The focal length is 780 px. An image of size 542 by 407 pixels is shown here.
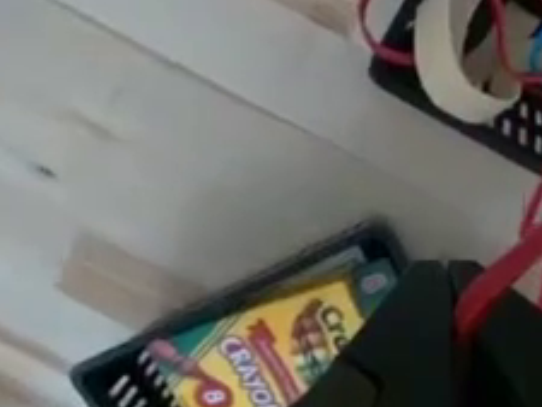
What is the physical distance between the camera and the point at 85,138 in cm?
36.5

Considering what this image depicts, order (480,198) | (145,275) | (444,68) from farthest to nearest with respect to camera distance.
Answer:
(145,275) → (480,198) → (444,68)

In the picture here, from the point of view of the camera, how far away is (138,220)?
14.78 inches

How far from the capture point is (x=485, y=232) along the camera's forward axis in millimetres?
340

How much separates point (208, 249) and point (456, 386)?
0.963 feet

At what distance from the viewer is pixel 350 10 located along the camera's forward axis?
317mm

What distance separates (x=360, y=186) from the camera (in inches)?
13.58

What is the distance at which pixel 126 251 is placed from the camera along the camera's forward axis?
38.3cm

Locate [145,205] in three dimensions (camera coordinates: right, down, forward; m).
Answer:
(-0.056, 0.001, 0.372)

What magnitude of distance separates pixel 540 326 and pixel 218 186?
0.939ft

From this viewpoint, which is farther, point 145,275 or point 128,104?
point 145,275

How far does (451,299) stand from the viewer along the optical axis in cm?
8.9

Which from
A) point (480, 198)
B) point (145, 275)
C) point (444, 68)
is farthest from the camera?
point (145, 275)

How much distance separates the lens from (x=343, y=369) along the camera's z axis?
73mm

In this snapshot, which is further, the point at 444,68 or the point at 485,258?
the point at 485,258

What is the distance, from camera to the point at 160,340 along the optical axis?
1.161ft

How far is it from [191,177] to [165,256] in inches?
1.70

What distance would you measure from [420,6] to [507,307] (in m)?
0.19

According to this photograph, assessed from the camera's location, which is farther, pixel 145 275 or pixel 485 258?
pixel 145 275

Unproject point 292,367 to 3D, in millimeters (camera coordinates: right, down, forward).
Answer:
(11, 71, 346)

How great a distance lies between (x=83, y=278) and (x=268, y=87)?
13.5 cm

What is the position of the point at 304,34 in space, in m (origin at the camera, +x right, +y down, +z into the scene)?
(0.015, -0.071, 0.326)

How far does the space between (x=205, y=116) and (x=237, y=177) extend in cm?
3.0
